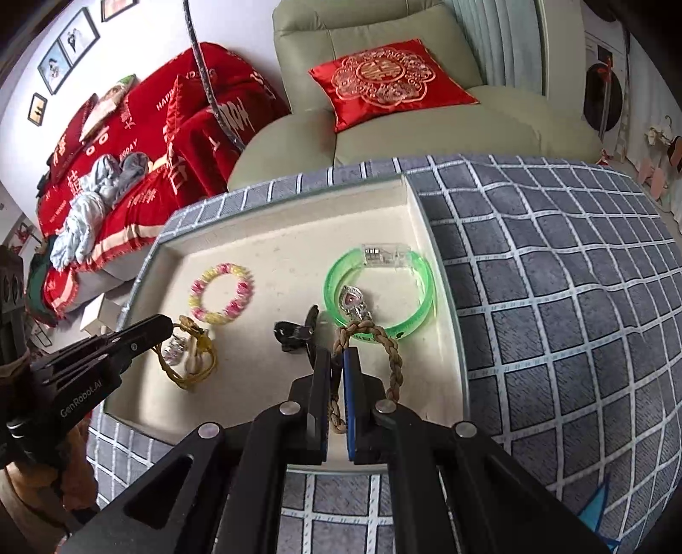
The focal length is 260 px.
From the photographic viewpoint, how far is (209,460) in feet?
0.170

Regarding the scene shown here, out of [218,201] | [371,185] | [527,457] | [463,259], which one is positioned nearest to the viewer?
[527,457]

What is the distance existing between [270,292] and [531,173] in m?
0.305

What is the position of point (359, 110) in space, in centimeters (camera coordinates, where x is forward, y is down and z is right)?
(56.2, -47.2, 6.8)

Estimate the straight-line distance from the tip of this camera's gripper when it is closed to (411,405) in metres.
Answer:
0.053

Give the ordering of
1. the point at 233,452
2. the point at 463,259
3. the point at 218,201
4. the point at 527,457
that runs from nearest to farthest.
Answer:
the point at 233,452
the point at 527,457
the point at 463,259
the point at 218,201

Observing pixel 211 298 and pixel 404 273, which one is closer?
pixel 404 273

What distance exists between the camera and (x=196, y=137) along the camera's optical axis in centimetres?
57.9

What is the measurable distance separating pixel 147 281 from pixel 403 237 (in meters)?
0.273

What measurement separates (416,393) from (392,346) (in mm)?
36

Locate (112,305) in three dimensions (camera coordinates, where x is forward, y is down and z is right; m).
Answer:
(1.112, 0.079, -1.275)

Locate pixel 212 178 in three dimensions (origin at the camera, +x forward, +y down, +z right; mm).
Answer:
(682, -342, -367)

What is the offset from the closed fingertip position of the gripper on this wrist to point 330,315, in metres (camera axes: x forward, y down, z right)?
(0.042, -0.021, -0.003)

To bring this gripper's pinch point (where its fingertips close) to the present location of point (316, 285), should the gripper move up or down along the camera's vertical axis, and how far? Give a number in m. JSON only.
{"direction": "up", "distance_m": 0.041}

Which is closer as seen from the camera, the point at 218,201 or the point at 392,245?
the point at 392,245

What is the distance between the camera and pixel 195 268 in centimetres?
26.3

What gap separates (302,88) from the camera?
0.746 m

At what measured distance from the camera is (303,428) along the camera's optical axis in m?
0.072

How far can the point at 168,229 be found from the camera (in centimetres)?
34.0

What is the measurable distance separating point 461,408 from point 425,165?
244 millimetres

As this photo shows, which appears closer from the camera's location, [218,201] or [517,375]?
[517,375]

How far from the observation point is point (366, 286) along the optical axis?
0.189 meters

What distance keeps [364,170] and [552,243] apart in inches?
8.36

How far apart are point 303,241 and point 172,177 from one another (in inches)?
26.70

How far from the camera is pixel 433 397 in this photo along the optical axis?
0.136 m

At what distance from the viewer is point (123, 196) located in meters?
0.915

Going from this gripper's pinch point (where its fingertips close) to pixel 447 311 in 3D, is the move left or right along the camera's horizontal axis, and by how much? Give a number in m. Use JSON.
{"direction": "right", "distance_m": 0.061}
